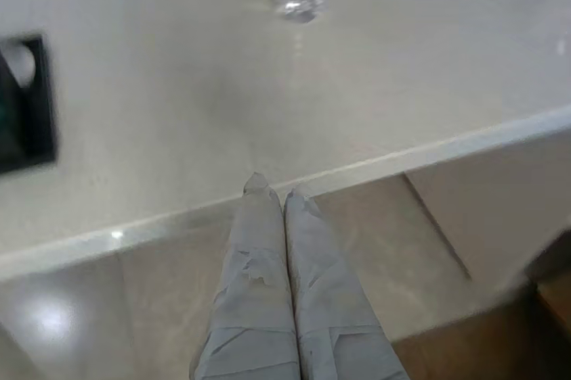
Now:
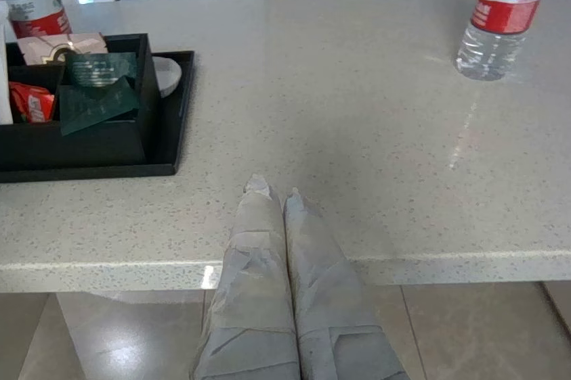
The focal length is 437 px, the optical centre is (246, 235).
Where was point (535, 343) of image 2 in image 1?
[401, 217]
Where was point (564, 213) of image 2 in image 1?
[360, 132]
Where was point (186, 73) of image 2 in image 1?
[39, 58]
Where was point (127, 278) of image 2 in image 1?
[40, 259]
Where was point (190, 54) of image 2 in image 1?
[38, 39]
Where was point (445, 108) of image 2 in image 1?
[270, 55]
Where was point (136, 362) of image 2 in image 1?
[68, 324]
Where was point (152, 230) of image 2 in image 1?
[50, 215]
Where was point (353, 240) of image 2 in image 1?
[211, 187]
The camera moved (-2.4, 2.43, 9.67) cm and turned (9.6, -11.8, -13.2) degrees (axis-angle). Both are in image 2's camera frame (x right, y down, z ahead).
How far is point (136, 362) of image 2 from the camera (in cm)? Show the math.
Match in image 1: (68, 324)
Lens distortion: small
With the camera's turn undone = (68, 324) rotated by (-9.6, 11.8, 13.2) degrees = (137, 362)
Disparity in x = 137 − 136 = 1 px, too small to triangulate
Depth by eye ≈ 117.9 cm
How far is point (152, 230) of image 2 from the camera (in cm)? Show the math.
Match in image 1: (50, 215)
Lens distortion: small
With the camera's turn undone = (50, 215) rotated by (-9.6, 11.8, 13.2) degrees = (151, 255)
Disparity in y = 255 − 230 = 25 px
Pixels from centre = 255 − 235 = 20 px
Depth = (focal length × move down − pixels from centre × move ahead) / disparity = (437 × 2.43 − 20 × 9.67) / 25 = (1061.91 − 193.4) / 25 = 868.51 / 25 = 34.7 cm
